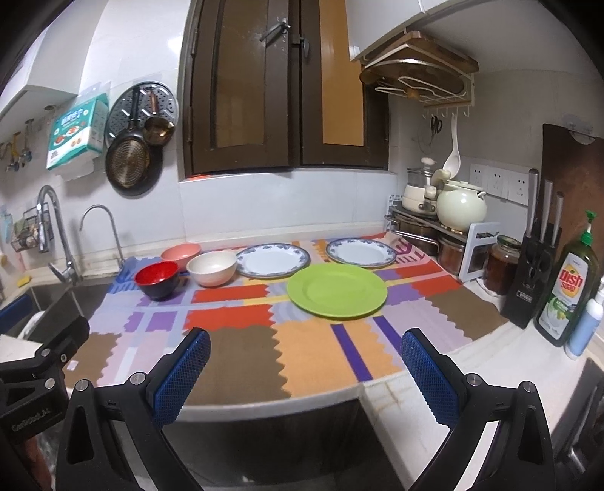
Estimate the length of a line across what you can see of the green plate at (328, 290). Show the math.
Physical size ~ 21.3 cm
Edge pixels: (286, 288), (386, 294)
Apparent size = sqrt((386 - 286)**2 + (294 - 288)**2) = 100 px
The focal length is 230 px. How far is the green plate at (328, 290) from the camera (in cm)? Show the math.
Depth = focal length * physical size / apparent size = 230 * 21.3 / 100 = 49.0 cm
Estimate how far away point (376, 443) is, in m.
0.232
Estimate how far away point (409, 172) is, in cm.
69.0
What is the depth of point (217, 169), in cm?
66.7
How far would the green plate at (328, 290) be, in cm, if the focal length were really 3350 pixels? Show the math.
Depth = focal length * physical size / apparent size = 3350 * 21.3 / 100 = 713.5 cm
